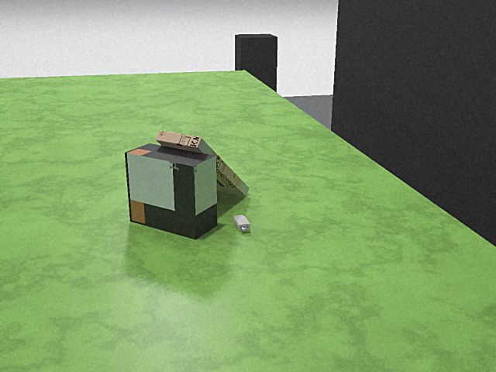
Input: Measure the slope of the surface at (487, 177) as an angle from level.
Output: 90°
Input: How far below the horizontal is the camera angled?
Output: 21°
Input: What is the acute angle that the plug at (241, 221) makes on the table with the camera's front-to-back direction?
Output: 16°
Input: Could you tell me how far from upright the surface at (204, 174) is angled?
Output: 0°
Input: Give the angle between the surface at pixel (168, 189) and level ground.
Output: 90°
